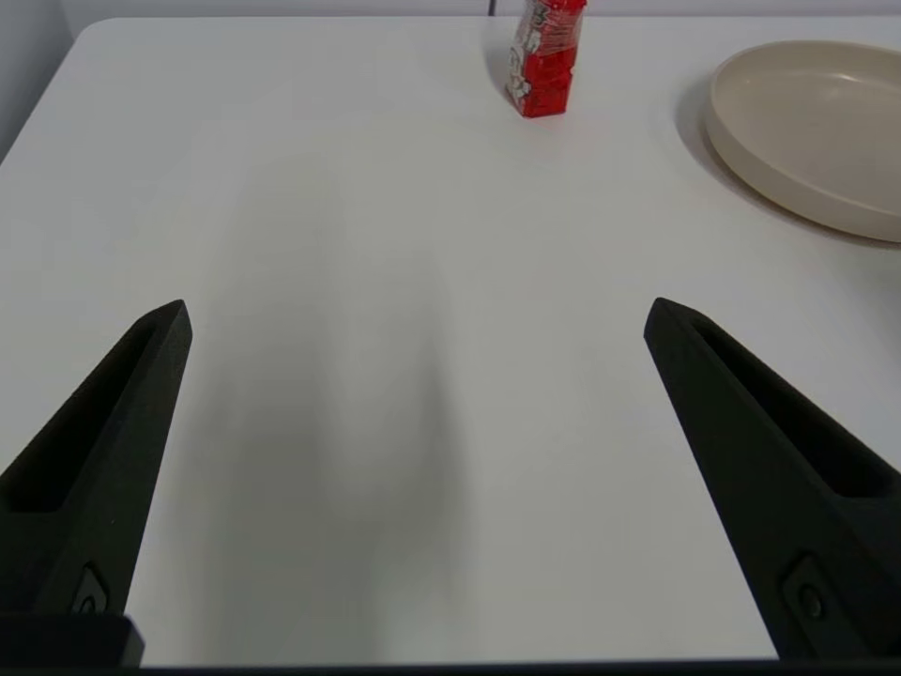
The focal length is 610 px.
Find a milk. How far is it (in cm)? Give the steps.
Location: (546, 59)
Endpoints: (509, 50), (574, 62)
Span in pixels = √((574 − 509)² + (62 − 50)²) = 66 px
Real span ≈ 4.8 cm
Depth = focal length × real span ÷ span in pixels = 610 × 4.8 ÷ 66 = 44.4 cm
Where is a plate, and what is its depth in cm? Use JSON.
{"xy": [842, 132], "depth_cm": 44.6}
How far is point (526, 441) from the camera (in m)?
0.290
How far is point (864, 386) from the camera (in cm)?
30.9
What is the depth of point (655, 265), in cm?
36.4
